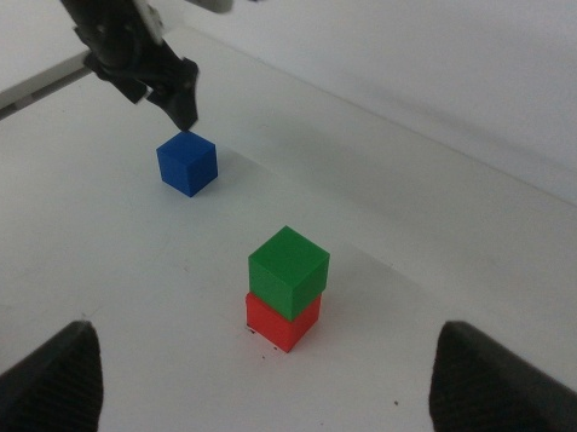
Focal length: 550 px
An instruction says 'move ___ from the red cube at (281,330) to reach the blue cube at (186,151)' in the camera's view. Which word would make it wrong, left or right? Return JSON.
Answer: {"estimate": "right"}
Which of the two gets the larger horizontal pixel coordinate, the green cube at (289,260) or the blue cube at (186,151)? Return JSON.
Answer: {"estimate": "the green cube"}
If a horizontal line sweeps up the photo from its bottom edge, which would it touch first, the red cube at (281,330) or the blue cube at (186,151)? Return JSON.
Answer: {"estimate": "the red cube"}
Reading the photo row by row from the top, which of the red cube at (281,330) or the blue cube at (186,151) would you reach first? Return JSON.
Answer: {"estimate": "the blue cube"}
